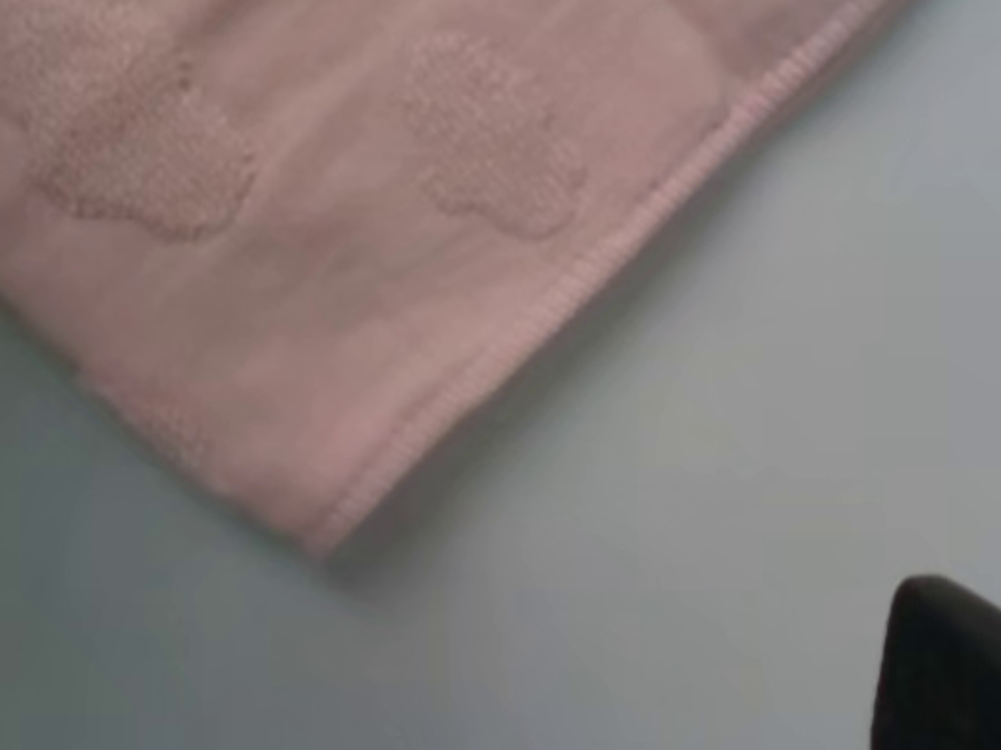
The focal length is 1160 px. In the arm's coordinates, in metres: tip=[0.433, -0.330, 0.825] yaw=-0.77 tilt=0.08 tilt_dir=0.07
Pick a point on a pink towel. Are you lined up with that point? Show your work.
Pink towel: at (296, 130)
Where the gripper would land: (389, 348)
Error right in the picture ~ -0.014 m
Error up in the picture ~ 0.035 m
Picture right, in the arm's axes = (cos(yaw), sin(yaw)) = (cos(-0.77), sin(-0.77)) = (0.718, -0.696)
Picture up, in the arm's axes = (-sin(yaw), cos(yaw)) = (0.696, 0.718)
Move = error right * picture right + error up * picture up = -0.014 * (0.718, -0.696) + 0.035 * (0.696, 0.718) = (0.014, 0.035) m
Target = tip + move = (0.433, -0.330) + (0.014, 0.035) = (0.447, -0.295) m
Distance to move = sqrt(0.014**2 + 0.035**2) = 0.038 m
Lined up (within 0.02 m)? 0.038 >= 0.02, so no
